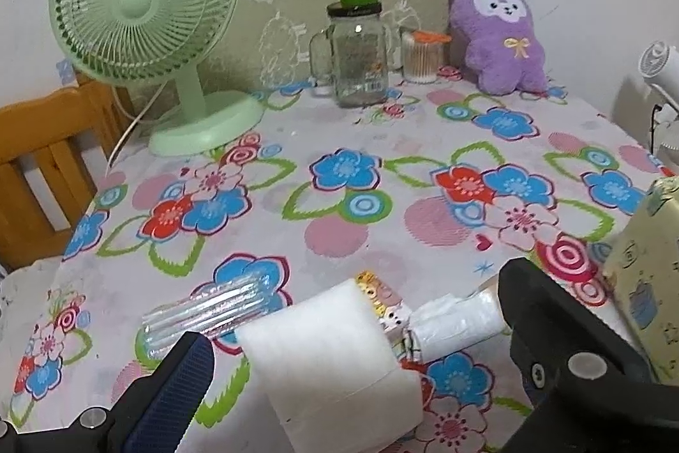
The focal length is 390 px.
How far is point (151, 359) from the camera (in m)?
0.238
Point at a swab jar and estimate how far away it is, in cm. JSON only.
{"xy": [419, 58], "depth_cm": 54.9}
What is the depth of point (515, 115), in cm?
47.8
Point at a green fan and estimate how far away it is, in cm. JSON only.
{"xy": [151, 23], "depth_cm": 31.4}
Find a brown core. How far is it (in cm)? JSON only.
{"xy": [457, 323], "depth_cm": 22.5}
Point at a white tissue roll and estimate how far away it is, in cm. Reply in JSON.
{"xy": [336, 387], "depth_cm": 18.2}
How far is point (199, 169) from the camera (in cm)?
42.8
